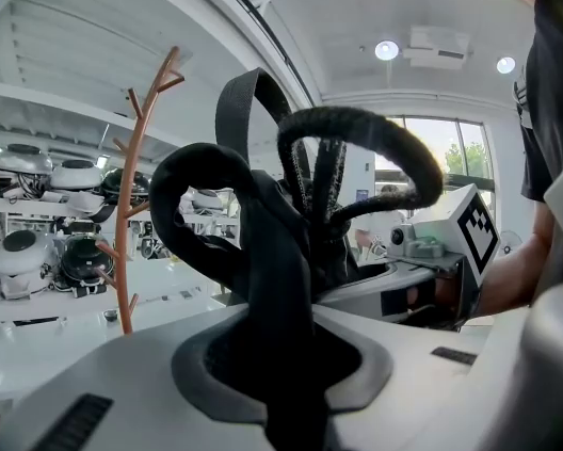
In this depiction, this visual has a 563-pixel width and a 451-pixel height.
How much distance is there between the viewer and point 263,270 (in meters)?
0.084

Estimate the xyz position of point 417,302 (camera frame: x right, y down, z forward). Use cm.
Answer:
(11.6, 6.6, 10.6)

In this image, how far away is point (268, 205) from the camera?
0.302 ft

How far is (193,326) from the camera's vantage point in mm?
70

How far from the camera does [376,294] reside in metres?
0.103

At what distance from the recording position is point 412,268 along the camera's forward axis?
0.411ft

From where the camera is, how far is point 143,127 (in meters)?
0.363

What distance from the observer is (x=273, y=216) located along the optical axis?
0.091 meters

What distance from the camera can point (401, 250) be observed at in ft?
0.529

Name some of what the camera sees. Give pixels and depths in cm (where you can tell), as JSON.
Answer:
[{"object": "black strap", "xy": [268, 274], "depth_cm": 8.3}, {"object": "coat rack", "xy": [123, 227]}]
